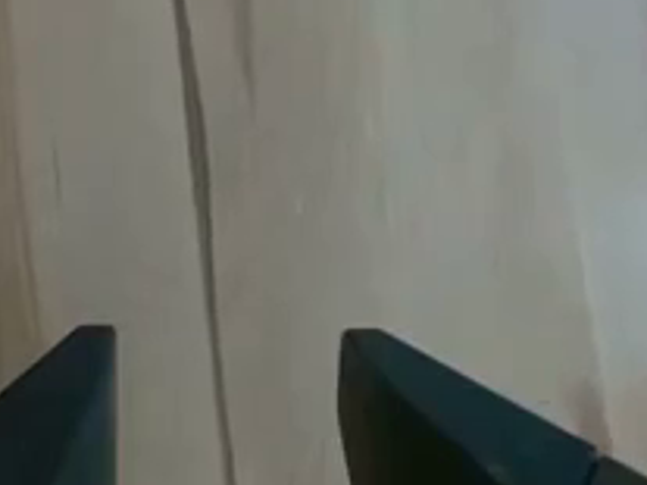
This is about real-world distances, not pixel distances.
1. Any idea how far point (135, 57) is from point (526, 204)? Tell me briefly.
roughly 9.1cm
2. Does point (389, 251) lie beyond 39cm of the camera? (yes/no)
no
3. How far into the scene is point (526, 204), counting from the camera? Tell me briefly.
Its depth is about 22.9cm.
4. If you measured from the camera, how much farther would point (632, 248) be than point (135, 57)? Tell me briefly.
Roughly 4.5cm.
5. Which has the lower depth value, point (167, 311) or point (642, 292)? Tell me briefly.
I'd say point (167, 311).
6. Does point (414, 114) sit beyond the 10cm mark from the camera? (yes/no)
yes
